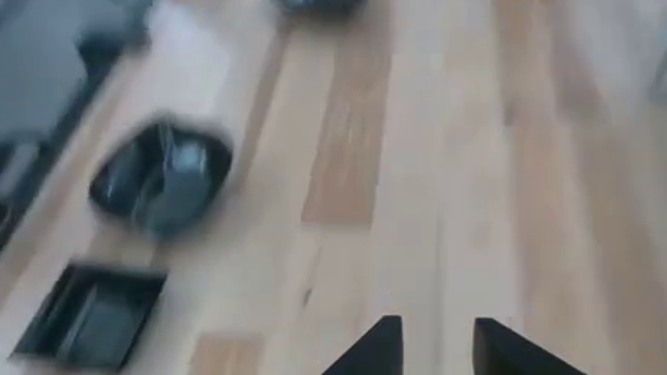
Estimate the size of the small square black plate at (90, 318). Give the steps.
Physical size ≈ 6.0 cm
Opposite edges: (66, 365), (114, 266)
Apparent size = sqrt((114 - 66)^2 + (365 - 266)^2) = 110 px
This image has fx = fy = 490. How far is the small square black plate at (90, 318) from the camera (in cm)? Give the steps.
Distance = focal length * physical size / apparent size = 490 * 6.0 / 110 = 26.7 cm
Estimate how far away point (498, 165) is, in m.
0.337
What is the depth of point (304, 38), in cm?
43.5
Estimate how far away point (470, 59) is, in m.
0.409
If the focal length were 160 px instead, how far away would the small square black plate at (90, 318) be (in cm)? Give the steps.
Distance = focal length * physical size / apparent size = 160 * 6.0 / 110 = 8.7 cm
